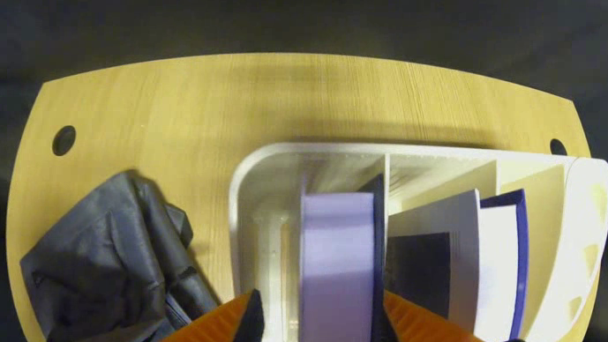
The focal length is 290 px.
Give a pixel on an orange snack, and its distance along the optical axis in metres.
I can't tell, because I don't see any orange snack.
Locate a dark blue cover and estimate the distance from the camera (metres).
521,263, 0.09 meters
